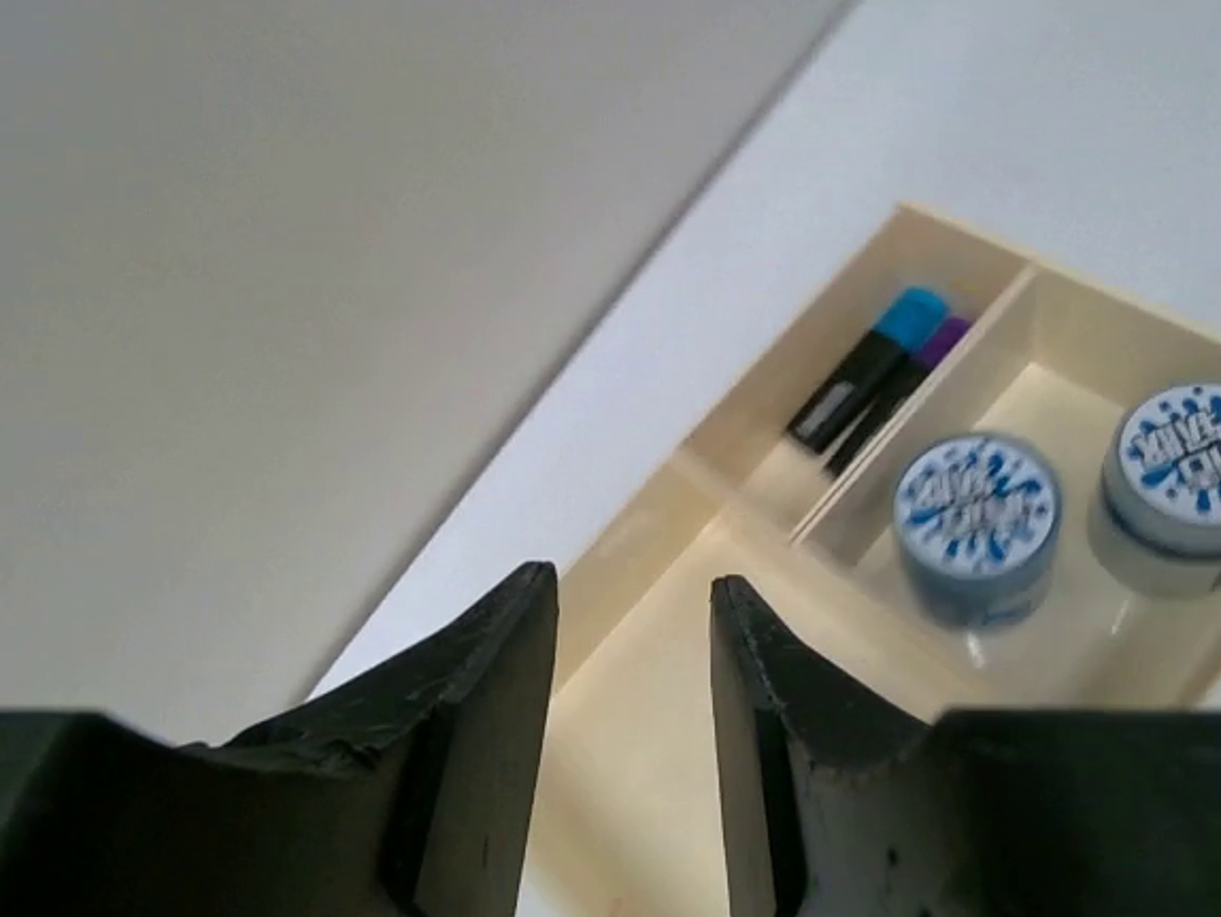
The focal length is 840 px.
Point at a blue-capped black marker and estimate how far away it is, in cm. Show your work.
Pixel: (913, 318)
Edges: (802, 443), (935, 293)
Apparent span = sqrt((935 - 802)^2 + (443 - 293)^2) = 200 px
True span: about 10.5 cm
Distance = focal length * true span / apparent span = 840 * 10.5 / 200 = 44.1 cm
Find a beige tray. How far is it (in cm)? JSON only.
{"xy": [1056, 356], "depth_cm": 40.3}
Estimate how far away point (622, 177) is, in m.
0.487
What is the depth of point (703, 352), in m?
0.496
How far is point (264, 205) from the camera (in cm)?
33.5
